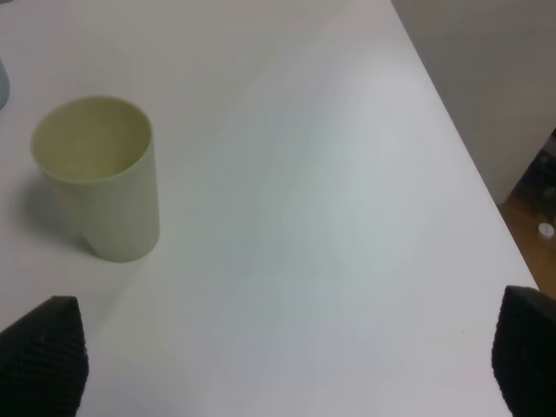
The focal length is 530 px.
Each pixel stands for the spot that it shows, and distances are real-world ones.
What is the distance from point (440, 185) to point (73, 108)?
0.30m

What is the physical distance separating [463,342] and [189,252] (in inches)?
8.17

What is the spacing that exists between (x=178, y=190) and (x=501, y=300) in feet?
1.16

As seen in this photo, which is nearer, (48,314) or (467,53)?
(48,314)

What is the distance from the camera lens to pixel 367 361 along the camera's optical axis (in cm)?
35.9

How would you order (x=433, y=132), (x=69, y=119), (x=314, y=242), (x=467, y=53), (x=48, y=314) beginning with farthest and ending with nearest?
(x=467, y=53), (x=433, y=132), (x=314, y=242), (x=69, y=119), (x=48, y=314)

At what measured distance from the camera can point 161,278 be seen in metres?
0.38

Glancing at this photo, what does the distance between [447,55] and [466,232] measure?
46.9cm

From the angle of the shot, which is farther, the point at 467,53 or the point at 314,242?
the point at 467,53

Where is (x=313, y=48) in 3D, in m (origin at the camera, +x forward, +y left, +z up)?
(0.572, -0.036, 0.173)

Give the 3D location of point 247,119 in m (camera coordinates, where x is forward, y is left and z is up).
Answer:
(0.494, 0.031, 0.084)

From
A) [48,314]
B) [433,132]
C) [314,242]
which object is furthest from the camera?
[433,132]

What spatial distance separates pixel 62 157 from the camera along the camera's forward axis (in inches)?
13.13

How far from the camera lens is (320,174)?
1.512ft

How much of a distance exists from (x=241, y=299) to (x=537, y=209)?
50.20 inches

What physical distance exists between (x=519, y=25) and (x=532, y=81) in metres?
0.13

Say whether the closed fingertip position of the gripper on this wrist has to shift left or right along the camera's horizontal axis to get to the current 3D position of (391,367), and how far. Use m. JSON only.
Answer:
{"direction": "right", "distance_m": 0.072}

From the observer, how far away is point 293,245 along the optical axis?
16.22 inches

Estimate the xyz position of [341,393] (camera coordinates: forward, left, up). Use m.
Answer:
(0.344, -0.040, -0.119)

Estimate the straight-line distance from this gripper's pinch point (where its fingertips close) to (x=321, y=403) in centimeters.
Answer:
24.0

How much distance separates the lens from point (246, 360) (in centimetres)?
35.1

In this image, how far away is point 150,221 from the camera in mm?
367

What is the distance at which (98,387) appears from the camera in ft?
0.38

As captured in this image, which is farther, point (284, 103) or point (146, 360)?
point (284, 103)

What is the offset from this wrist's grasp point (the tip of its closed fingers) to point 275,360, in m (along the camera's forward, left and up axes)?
(0.233, 0.005, -0.071)

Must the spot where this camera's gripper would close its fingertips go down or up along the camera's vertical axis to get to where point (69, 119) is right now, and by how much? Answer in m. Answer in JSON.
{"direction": "up", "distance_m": 0.085}

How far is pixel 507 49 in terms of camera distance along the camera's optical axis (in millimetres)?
815
